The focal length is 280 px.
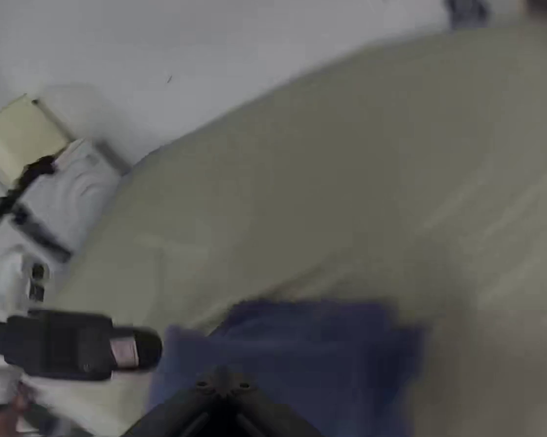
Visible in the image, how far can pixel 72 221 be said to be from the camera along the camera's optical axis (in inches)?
41.46

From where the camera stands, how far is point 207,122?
1.108 meters

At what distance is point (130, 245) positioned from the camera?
631 millimetres

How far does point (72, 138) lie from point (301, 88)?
1.427 metres

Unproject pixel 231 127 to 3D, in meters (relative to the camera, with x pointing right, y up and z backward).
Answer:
(-0.122, 0.285, -0.830)

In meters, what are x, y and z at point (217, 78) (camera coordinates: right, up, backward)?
(-0.222, 0.621, -1.119)

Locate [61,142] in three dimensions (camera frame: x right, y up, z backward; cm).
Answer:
(-120.2, 48.9, -126.5)

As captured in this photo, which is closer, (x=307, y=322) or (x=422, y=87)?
(x=307, y=322)

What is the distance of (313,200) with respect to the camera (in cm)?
36.7

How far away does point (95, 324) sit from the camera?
137mm

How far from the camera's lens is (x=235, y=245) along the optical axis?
15.32 inches

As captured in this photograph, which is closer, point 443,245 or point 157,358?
point 157,358

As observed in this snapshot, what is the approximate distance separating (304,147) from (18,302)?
45.7 centimetres

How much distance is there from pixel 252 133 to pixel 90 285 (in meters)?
0.597

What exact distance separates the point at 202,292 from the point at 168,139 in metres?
1.248

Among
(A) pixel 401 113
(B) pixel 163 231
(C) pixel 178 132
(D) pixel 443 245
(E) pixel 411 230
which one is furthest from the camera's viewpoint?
(C) pixel 178 132

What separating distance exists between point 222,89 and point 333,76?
2.103 ft

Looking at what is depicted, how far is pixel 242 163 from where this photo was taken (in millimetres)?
572

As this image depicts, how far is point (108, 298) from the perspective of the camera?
0.516 metres

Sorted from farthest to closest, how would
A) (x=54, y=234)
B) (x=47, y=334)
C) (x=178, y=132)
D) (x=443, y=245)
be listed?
1. (x=178, y=132)
2. (x=54, y=234)
3. (x=443, y=245)
4. (x=47, y=334)

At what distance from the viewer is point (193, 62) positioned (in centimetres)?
107.1

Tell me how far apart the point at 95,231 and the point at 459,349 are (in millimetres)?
1197

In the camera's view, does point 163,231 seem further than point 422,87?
Yes
